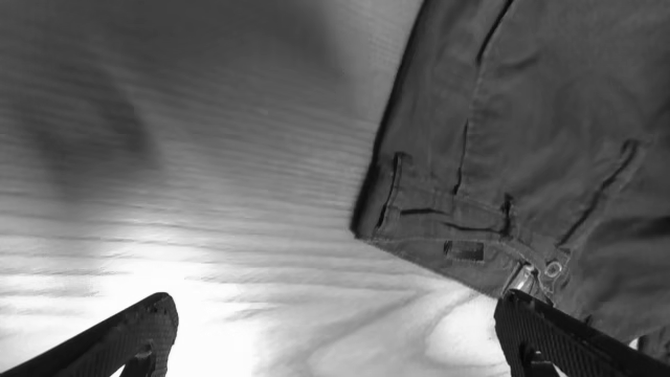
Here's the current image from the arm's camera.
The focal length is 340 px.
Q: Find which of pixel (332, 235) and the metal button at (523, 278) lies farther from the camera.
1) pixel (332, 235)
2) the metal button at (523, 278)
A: 2) the metal button at (523, 278)
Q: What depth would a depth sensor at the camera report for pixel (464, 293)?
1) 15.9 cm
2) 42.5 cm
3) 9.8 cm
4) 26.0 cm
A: 4) 26.0 cm
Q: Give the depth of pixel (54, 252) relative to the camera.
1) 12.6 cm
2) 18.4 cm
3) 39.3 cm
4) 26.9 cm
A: 1) 12.6 cm
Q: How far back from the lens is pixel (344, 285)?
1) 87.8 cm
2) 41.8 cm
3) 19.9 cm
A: 3) 19.9 cm
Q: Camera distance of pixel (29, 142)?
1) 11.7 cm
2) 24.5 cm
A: 1) 11.7 cm
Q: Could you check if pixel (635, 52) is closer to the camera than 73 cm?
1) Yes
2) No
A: 1) Yes
